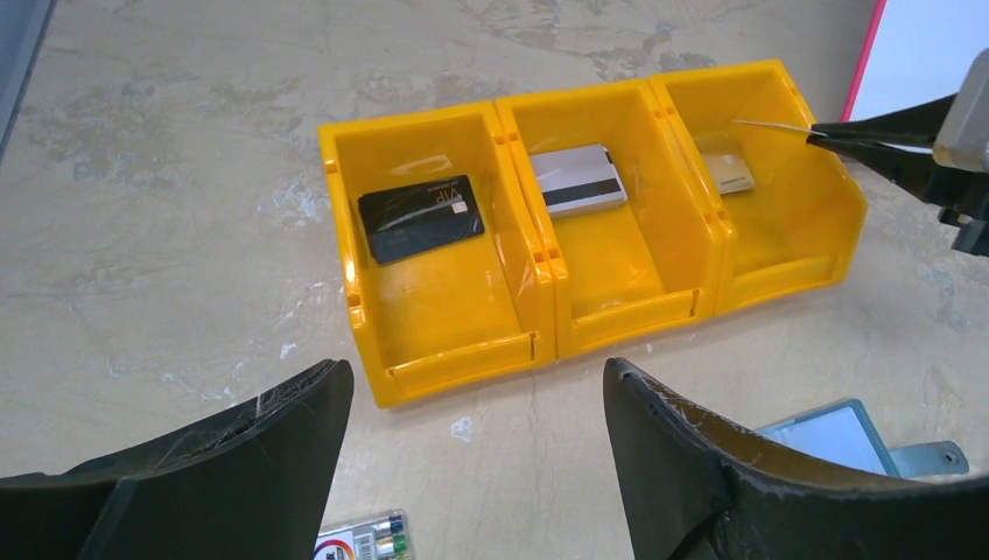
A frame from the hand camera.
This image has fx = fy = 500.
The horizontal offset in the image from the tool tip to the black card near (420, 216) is 5.5cm to the left.
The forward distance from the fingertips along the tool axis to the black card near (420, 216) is 21.9cm.
